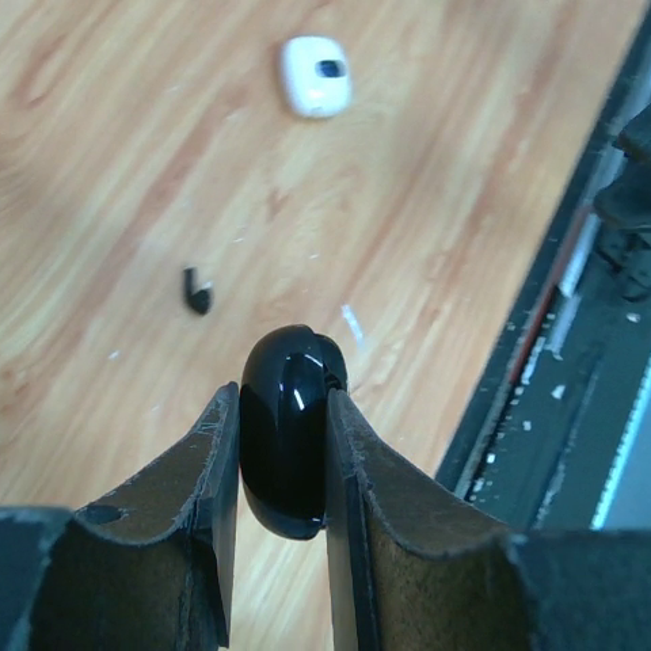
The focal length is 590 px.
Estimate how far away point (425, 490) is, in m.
0.09
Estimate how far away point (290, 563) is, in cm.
37.9
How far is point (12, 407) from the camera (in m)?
0.32
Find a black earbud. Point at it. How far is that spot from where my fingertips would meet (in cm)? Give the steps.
Where the fingertips would meet: at (285, 399), depth ≈ 14.9 cm
Black earbud: at (294, 366), depth ≈ 13.7 cm
Ahead = object depth − fingertip depth = 13.7 − 14.9 = -1.2 cm
Right of the fingertips ≈ 0.2 cm
Down from the fingertips ≈ -0.9 cm
Distance = √(ahead² + right² + down²) = √((-1.2)² + 0.2² + (-0.9)²) = 1.5 cm
